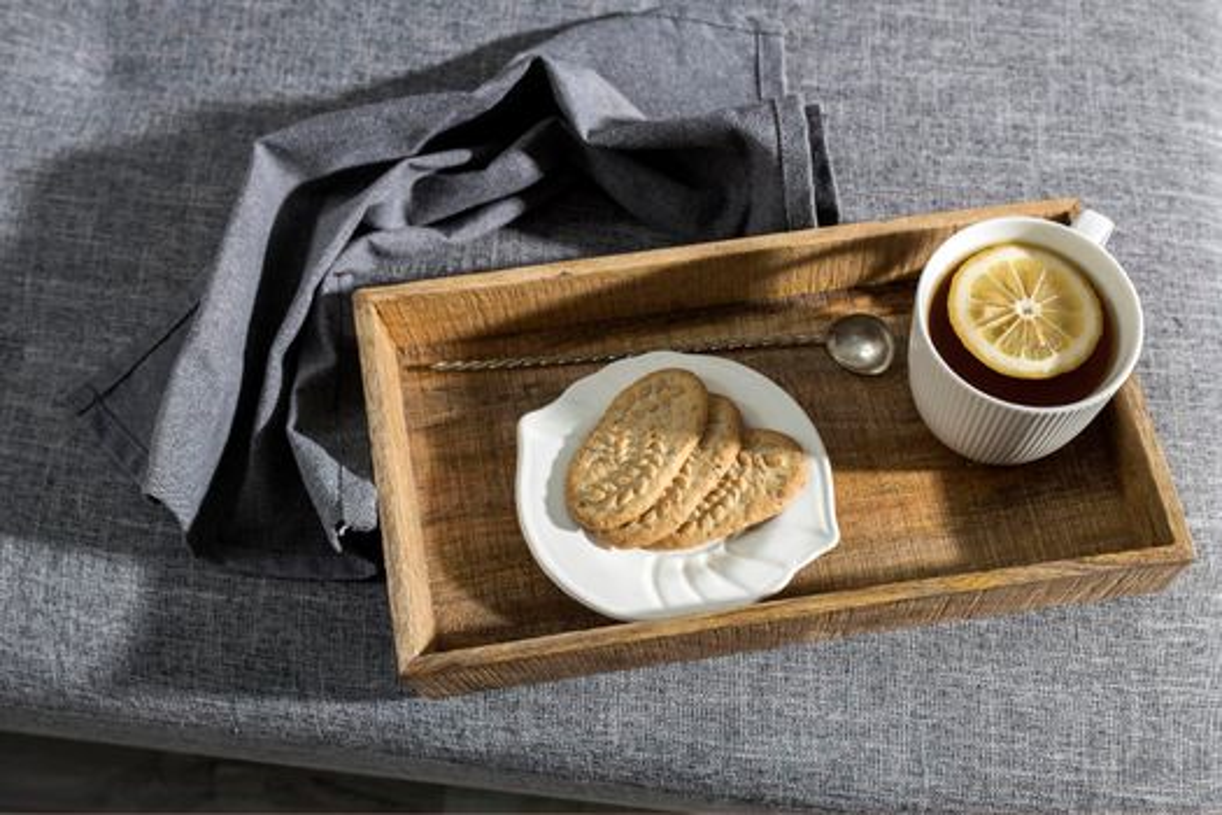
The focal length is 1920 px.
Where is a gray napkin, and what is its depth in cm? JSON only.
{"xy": [424, 217], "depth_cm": 86.6}
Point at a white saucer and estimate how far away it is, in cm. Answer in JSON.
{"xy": [669, 569], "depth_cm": 77.1}
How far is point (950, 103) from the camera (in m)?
0.897
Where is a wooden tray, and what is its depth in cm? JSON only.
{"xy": [867, 438], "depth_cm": 80.8}
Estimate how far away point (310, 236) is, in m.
0.871
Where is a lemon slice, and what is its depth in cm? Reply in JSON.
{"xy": [1025, 313], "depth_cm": 75.1}
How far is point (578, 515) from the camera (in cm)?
77.3
